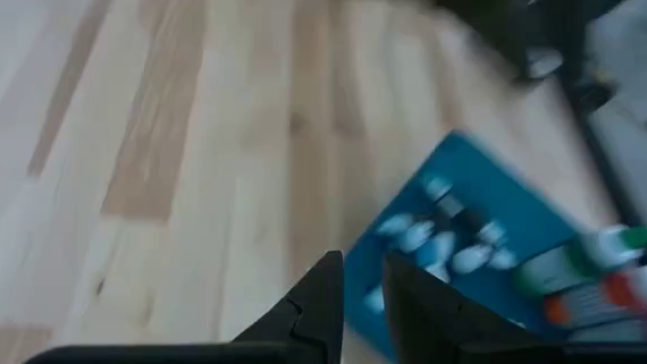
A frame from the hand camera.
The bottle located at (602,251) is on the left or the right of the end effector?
right
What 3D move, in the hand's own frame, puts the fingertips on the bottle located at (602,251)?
right by 19.2 cm, down by 7.3 cm, forward by 14.4 cm
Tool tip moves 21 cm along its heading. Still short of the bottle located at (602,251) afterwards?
nope
